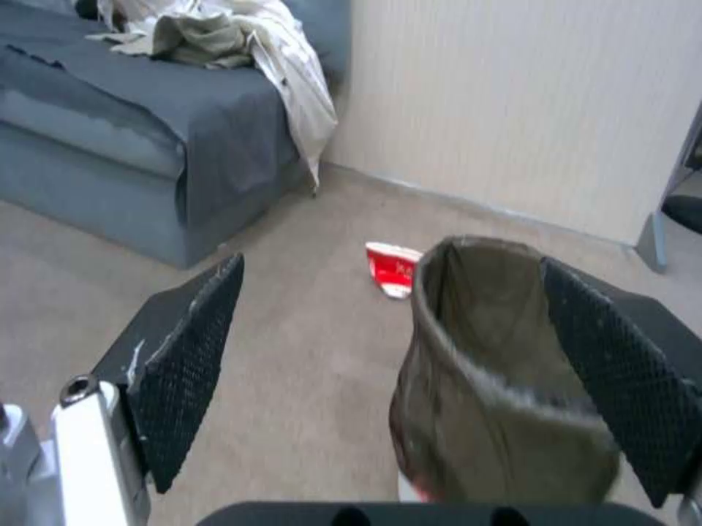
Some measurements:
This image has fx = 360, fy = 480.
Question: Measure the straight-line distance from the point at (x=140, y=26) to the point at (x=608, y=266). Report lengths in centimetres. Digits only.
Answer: 155.5

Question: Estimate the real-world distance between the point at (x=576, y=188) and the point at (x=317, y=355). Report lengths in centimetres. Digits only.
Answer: 108.0

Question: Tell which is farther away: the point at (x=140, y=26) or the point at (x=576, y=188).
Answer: point at (x=576, y=188)

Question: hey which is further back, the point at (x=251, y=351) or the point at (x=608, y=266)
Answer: point at (x=608, y=266)

